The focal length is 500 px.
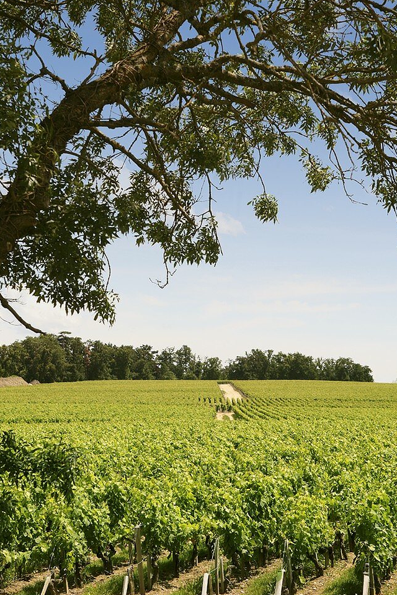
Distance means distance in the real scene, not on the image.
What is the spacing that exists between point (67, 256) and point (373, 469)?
14.0 m

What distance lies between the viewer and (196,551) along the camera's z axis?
11.5 m

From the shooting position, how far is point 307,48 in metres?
6.88

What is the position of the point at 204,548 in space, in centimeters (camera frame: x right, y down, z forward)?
(14, 612, 1211)

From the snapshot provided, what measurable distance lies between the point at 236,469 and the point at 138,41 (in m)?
13.7

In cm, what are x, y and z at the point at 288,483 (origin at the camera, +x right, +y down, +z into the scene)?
(249, 512, 1369)

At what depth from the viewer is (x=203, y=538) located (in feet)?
38.1

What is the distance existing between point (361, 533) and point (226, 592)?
3.12 meters

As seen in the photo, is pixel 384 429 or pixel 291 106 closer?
pixel 291 106

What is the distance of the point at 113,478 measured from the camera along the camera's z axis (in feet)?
42.7

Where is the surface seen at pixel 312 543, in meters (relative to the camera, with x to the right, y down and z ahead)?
(2.43, 5.25, 10.53)

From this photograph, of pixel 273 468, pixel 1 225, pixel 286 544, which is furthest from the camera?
pixel 273 468

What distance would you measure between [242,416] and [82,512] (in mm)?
40702

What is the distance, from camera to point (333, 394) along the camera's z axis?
76724 millimetres

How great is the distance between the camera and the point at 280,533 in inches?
441

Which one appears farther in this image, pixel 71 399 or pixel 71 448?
pixel 71 399

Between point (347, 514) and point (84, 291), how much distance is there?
8759 millimetres

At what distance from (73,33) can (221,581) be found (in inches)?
412

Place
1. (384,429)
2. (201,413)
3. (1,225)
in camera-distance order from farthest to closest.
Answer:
(201,413) → (384,429) → (1,225)

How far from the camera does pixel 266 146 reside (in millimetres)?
8587

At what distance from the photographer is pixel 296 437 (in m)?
26.7

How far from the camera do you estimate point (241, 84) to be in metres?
6.22

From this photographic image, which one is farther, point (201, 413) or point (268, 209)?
point (201, 413)
